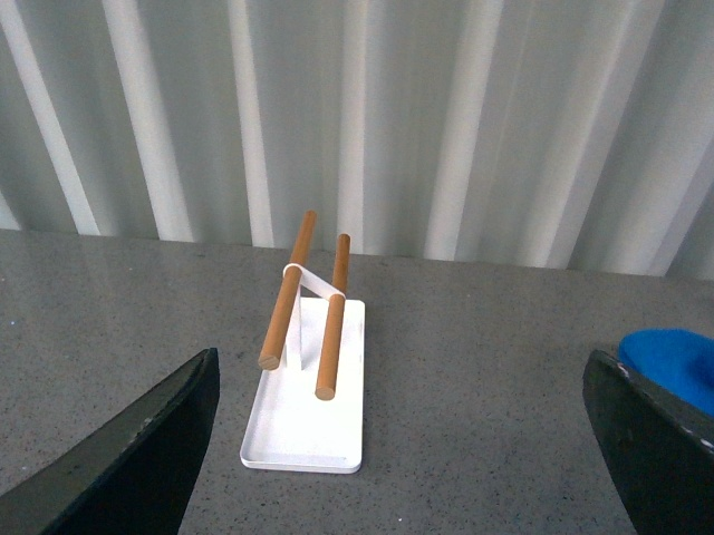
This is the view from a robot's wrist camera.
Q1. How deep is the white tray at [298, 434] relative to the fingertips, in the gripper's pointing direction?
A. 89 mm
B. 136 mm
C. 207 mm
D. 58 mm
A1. C

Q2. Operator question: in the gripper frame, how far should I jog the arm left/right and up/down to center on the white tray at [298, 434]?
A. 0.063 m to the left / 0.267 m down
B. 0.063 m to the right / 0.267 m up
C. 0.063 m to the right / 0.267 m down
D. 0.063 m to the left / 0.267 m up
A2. A

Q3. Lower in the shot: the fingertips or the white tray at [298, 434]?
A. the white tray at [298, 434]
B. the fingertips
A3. A

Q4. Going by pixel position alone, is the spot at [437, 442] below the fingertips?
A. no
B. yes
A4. B

